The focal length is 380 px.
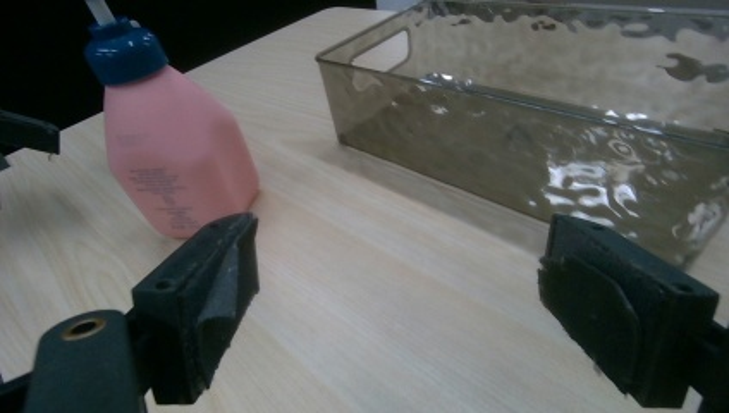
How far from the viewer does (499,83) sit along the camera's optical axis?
14.08 inches

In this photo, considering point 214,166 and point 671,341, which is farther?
point 214,166

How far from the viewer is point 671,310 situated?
0.062 meters

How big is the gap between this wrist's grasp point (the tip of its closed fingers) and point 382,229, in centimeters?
13.7

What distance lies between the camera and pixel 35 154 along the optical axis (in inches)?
16.32

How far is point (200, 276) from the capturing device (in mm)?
69

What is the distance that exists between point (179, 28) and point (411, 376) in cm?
112.4

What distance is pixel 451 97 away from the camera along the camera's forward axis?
21.7cm

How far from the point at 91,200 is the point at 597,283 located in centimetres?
38.5

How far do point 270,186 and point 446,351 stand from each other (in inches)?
7.41

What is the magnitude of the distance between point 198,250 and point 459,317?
6.01 inches

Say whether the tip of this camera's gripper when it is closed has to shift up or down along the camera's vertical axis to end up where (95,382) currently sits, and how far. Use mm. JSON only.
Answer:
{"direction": "down", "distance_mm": 17}

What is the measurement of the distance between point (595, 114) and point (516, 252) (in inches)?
6.71

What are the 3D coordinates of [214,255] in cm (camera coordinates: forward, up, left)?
(7.5, -1.0, 3.0)

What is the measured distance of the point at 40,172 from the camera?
1.249 ft

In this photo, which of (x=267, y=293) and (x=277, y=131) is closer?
(x=267, y=293)

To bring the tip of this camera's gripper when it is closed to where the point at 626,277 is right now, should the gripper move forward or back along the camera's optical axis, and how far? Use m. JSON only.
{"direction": "back", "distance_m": 0.042}

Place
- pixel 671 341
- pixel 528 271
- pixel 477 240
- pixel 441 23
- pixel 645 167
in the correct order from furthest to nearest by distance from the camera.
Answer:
pixel 441 23 > pixel 477 240 > pixel 528 271 > pixel 645 167 > pixel 671 341

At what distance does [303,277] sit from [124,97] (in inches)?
5.60

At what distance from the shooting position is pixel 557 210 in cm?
21.7

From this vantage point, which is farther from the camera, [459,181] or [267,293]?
[459,181]

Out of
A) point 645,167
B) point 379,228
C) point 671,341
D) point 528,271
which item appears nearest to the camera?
point 671,341

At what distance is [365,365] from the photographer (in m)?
0.183

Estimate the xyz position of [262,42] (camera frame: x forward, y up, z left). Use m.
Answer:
(0.582, 0.256, 0.159)

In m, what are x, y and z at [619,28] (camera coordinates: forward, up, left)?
(0.272, 0.130, -0.188)

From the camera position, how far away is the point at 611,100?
30.3 centimetres

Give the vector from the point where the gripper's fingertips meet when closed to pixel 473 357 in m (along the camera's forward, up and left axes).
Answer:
(0.066, -0.066, -0.044)
